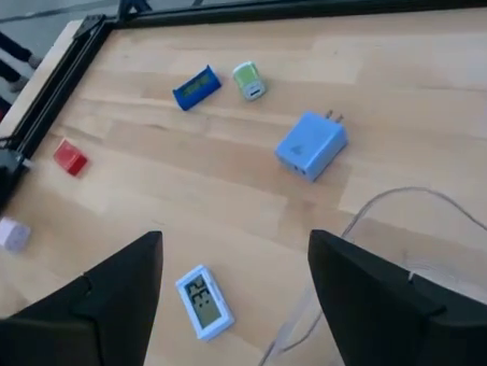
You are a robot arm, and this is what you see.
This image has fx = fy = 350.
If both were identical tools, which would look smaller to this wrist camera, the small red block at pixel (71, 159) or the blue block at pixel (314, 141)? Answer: the small red block
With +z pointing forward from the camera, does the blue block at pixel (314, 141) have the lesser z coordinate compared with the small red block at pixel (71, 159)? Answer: yes
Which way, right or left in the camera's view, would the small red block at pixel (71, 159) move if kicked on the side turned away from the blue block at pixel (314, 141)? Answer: right
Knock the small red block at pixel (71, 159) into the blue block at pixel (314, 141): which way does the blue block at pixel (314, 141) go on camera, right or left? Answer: right
